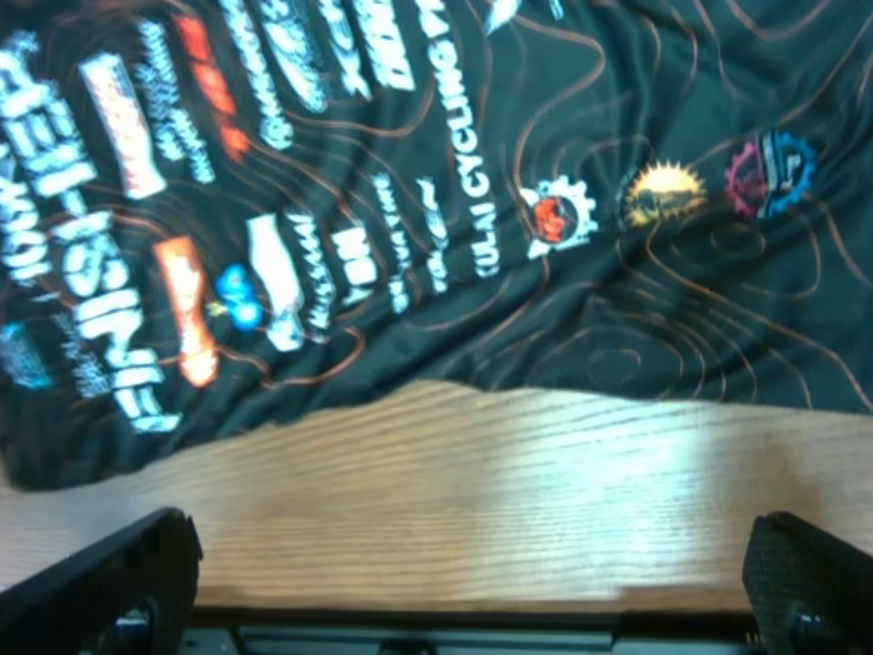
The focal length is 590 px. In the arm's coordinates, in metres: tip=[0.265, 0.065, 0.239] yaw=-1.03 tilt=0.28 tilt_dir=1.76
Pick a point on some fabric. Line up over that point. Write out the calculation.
Fabric: pixel (271, 208)
Going straight down, the gripper lands at: (593, 251)
Offset right in the image ≈ -0.195 m
Offset up in the image ≈ 0.013 m
Image right, in the arm's axes = (cos(yaw), sin(yaw)) = (cos(-1.03), sin(-1.03)) = (0.515, -0.857)
Image up, in the arm's axes = (-sin(yaw), cos(yaw)) = (0.857, 0.515)
Move = offset right × image right + offset up × image up = -0.195 × (0.515, -0.857) + 0.013 × (0.857, 0.515) = (-0.089, 0.174) m
New position = tip + move = (0.265, 0.065) + (-0.089, 0.174) = (0.176, 0.239) m
Distance to move = √((-0.089)² + 0.174²) = 0.195 m
Lined up before the move (within 0.02 m)? 0.195 ≥ 0.02, so no
